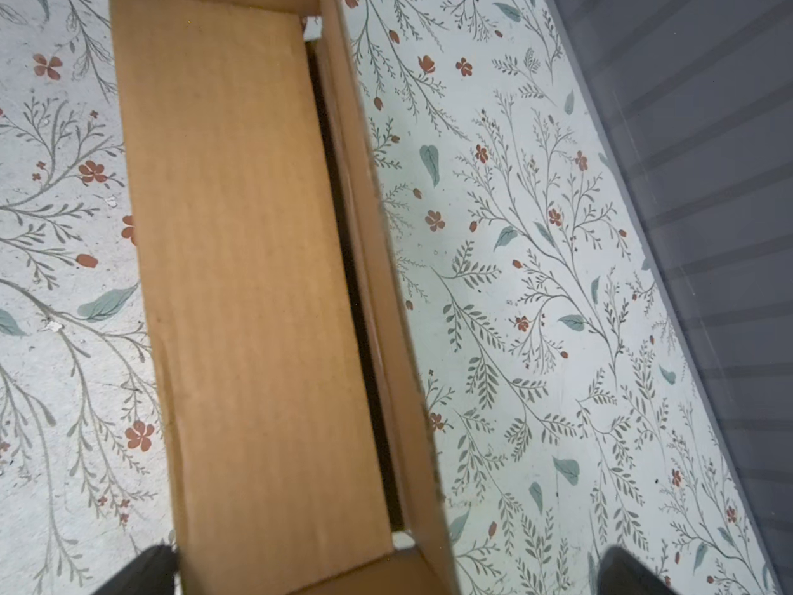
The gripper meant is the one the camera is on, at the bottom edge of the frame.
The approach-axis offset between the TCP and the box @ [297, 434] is 18 mm.
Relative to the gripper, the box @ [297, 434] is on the left.
